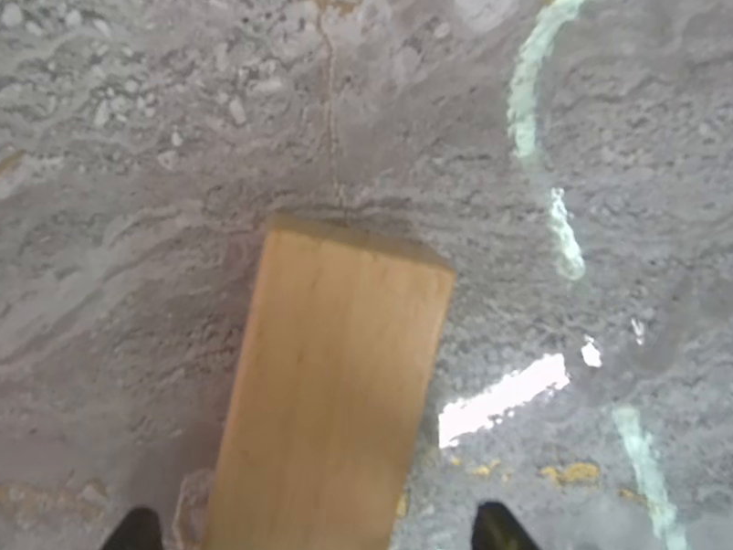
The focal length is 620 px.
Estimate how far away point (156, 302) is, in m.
0.105
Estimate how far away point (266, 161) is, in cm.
10.3
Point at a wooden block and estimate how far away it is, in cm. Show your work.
Location: (347, 314)
Endpoints: (215, 475), (395, 517)
Apparent span = sqrt((395 - 215)^2 + (517 - 475)^2) = 185 px
Physical span ≈ 2.9 cm
Distance = focal length * physical span / apparent span = 620 * 2.9 / 185 = 9.7 cm
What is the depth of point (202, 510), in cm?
11.1
